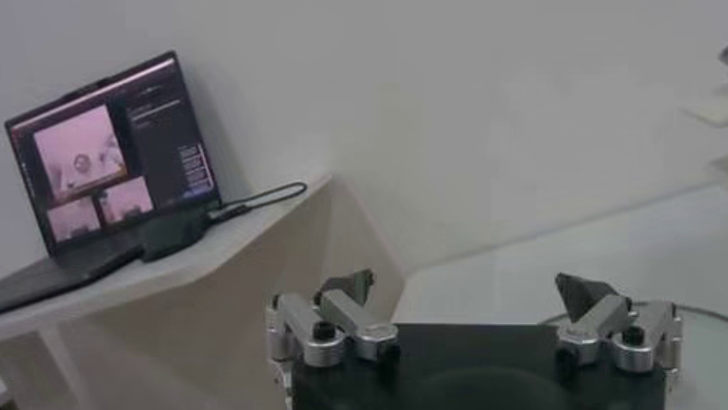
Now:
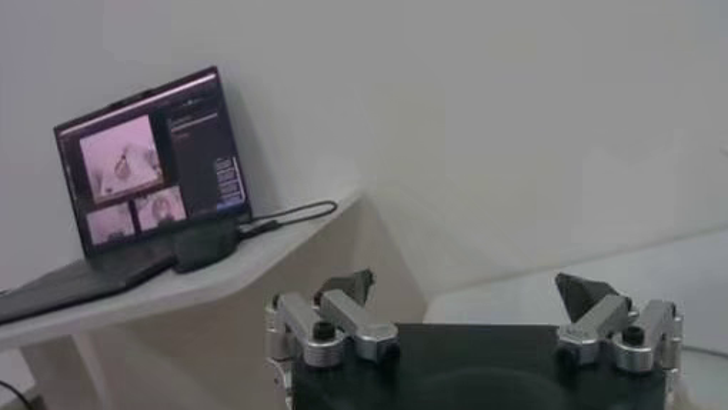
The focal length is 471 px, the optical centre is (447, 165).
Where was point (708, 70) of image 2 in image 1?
[670, 35]
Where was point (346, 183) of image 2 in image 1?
[315, 164]
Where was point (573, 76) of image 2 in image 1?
[538, 46]
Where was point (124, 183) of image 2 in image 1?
[86, 177]
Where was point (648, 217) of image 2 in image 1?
[617, 184]
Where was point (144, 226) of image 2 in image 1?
[110, 219]
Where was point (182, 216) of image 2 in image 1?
[148, 207]
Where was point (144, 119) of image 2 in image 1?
[102, 109]
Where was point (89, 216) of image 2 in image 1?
[50, 213]
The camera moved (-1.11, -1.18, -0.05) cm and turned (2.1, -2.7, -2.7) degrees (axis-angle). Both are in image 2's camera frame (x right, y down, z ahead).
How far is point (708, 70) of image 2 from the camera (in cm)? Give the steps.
In image 1: (670, 35)
Lens distortion: small
With the camera's turn undone = (670, 35) rotated by (-2.1, 2.7, 2.7) degrees = (701, 62)
Disparity in y = 62 - 70 = -8 px, too small to triangulate
Depth by eye ≈ 65.5 cm
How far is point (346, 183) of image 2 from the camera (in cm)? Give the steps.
In image 1: (315, 164)
Lens distortion: small
With the camera's turn undone = (315, 164) rotated by (-2.1, 2.7, 2.7) degrees = (338, 176)
Disparity in x = 338 - 346 = -8 px, too small to triangulate
Depth by eye ≈ 79.2 cm
